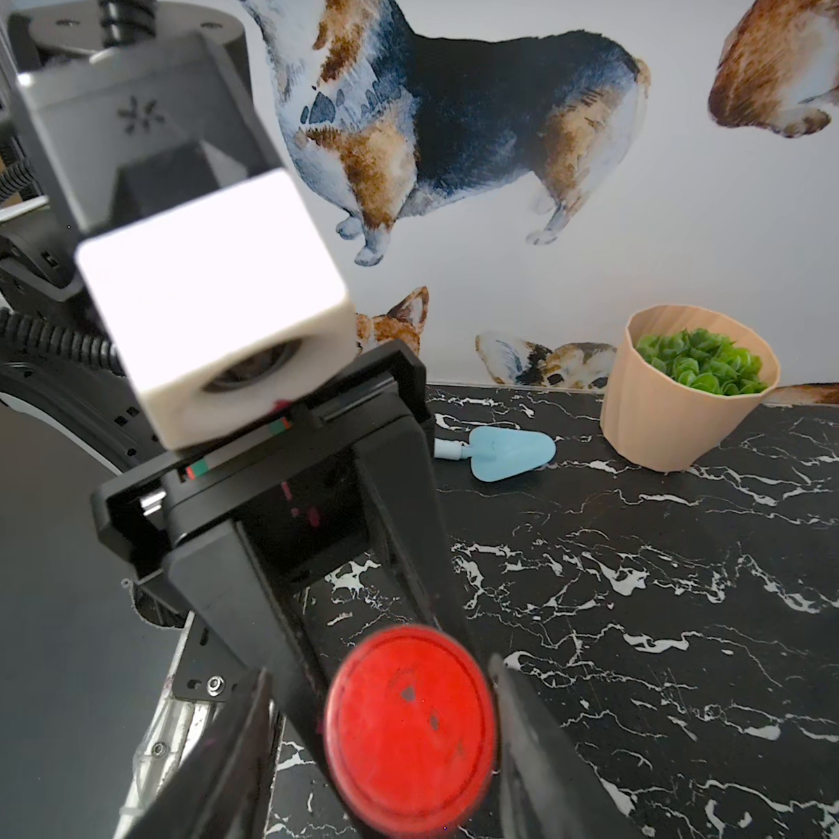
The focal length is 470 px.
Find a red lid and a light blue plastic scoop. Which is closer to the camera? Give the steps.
Red lid: at (409, 726), depth ≈ 8.5 cm
Light blue plastic scoop: at (502, 452), depth ≈ 50.1 cm
Comparison: 8.5 < 50.1
Closer: red lid
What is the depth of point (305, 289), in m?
0.060
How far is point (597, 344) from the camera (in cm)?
59.4
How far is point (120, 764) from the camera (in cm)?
33.6
